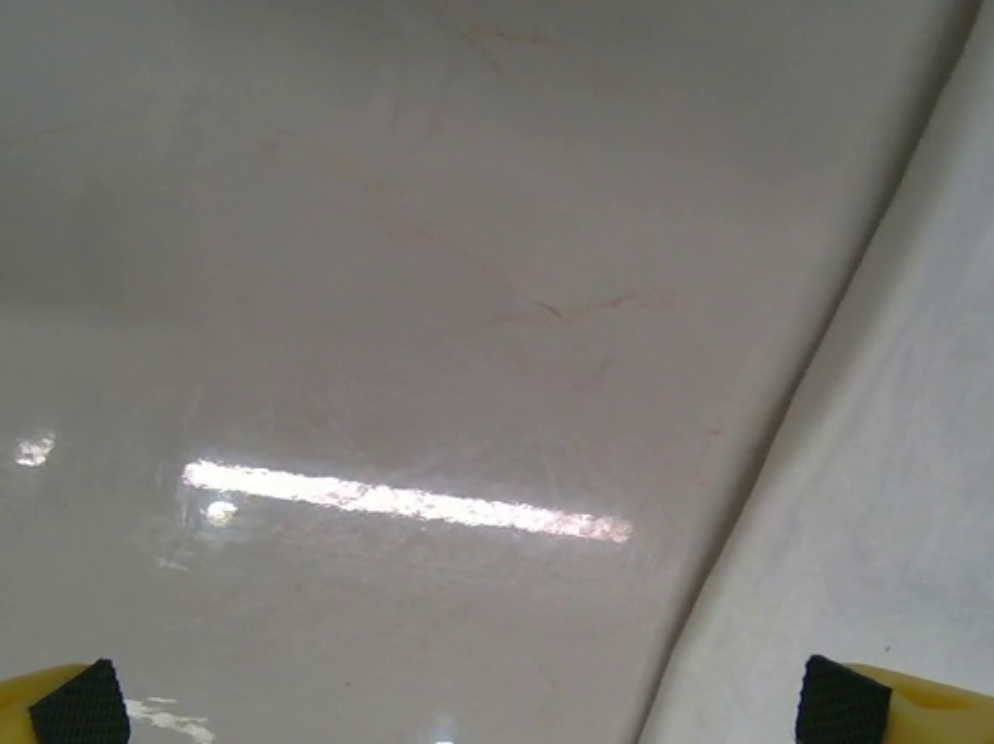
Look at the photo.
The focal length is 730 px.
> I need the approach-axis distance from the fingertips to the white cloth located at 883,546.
0.090 m.
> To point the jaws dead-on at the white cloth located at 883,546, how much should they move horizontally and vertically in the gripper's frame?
0.113 m right, then 0.038 m down.
